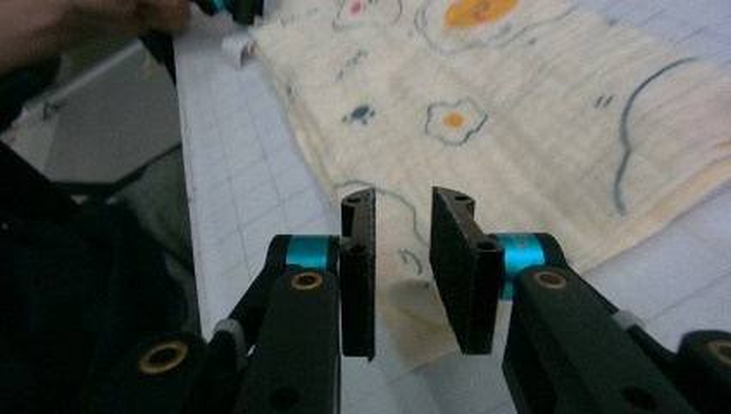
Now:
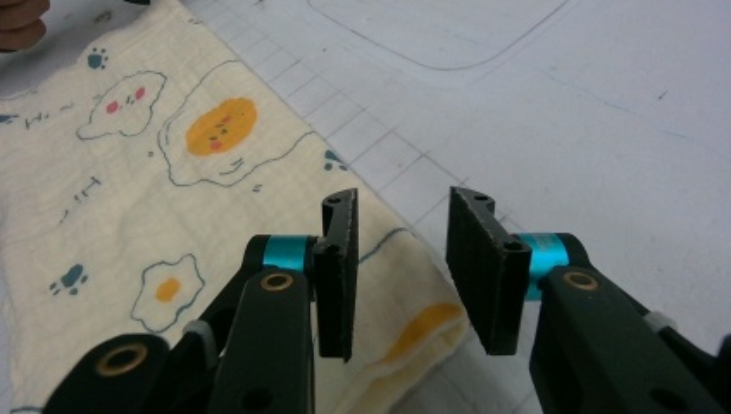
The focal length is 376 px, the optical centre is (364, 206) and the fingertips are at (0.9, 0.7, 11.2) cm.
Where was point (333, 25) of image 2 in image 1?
out of view
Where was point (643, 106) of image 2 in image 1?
out of view
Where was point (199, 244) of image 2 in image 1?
[476, 90]
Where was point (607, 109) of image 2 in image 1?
out of view
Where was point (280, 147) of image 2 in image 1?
[551, 13]
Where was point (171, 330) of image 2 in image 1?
[463, 144]
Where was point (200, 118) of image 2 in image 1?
[456, 1]
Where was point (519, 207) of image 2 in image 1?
out of view
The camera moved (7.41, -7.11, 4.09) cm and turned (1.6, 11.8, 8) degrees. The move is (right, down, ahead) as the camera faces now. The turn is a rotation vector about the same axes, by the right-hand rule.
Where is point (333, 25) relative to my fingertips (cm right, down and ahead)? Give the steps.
In image 1: out of view, so can't triangulate
Estimated depth: about 20.5 cm
Right of the camera = (x - centre x) * depth / focal length = (333 - 364) * 20.5 / 376 = -1.7 cm
Down from the camera = (y - centre y) * depth / focal length = (25 - 206) * 20.5 / 376 = -9.9 cm
Offset = (right, down, depth) - fingertips = (-1.7, -9.9, 20.5) - (0.9, 0.7, 11.2) = (-2.6, -10.6, 9.3) cm
If I closed now, would that point be between the fingertips? no
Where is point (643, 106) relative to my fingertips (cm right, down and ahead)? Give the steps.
In image 1: out of view, so can't triangulate
Estimated depth: about 12.9 cm
Right of the camera = (x - centre x) * depth / focal length = (643 - 364) * 12.9 / 376 = 9.6 cm
Down from the camera = (y - centre y) * depth / focal length = (106 - 206) * 12.9 / 376 = -3.4 cm
Offset = (right, down, depth) - fingertips = (9.6, -3.4, 12.9) - (0.9, 0.7, 11.2) = (8.7, -4.1, 1.7) cm
If I closed now, would that point be between the fingertips? no
